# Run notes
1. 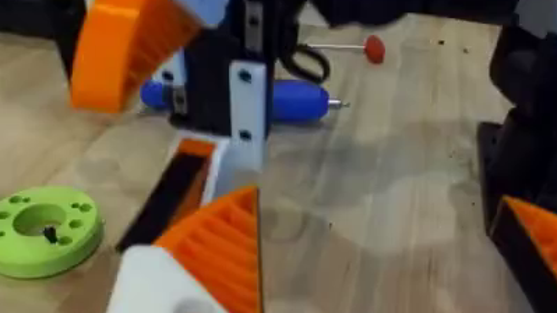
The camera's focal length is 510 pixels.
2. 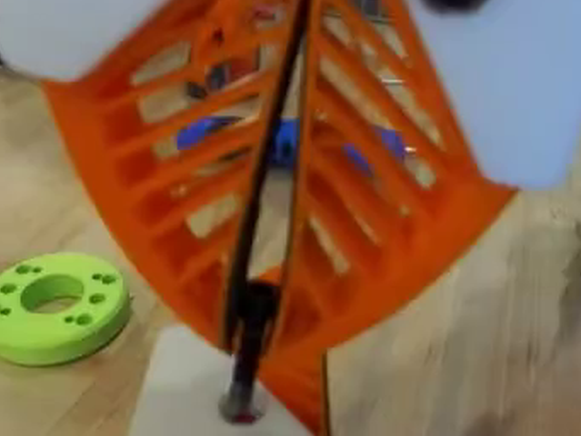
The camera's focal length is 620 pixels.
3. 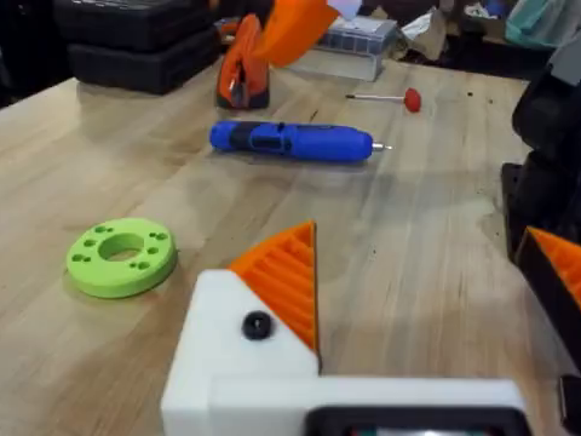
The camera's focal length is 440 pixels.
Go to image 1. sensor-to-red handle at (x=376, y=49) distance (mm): 733
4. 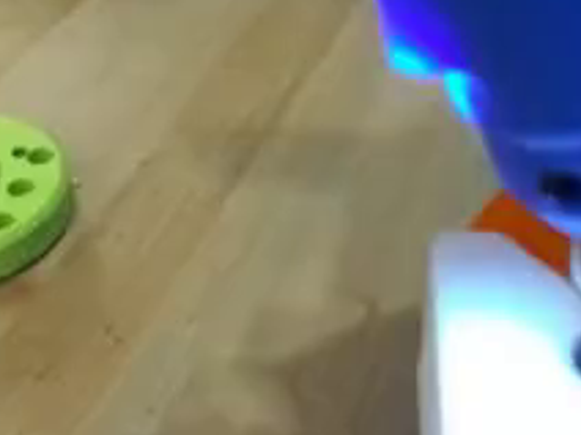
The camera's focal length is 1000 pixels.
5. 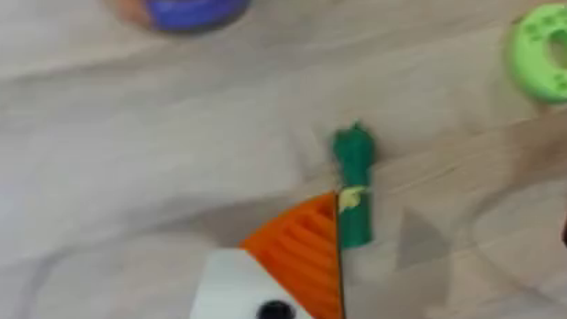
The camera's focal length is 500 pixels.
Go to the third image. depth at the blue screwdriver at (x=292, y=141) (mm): 542
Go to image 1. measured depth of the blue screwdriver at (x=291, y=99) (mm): 544
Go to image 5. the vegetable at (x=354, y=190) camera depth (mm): 384
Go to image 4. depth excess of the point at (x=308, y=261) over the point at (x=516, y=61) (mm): 296
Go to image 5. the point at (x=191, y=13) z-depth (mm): 369
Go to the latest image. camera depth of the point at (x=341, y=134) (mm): 404
